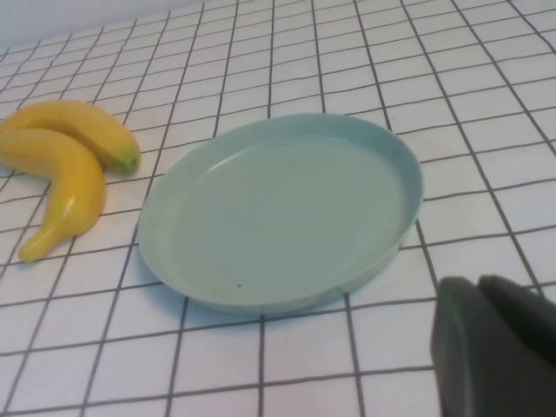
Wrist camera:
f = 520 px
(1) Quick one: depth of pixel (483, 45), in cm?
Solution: Maybe 46.0 cm.
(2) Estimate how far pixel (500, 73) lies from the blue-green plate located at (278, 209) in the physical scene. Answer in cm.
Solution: Looks like 22.1 cm.
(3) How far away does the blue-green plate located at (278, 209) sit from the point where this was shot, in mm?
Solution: Estimated at 346 mm.
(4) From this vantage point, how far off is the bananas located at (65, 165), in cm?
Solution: About 38.9 cm.
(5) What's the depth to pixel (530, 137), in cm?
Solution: 35.2 cm from the camera.
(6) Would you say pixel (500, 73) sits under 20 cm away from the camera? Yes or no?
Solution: No
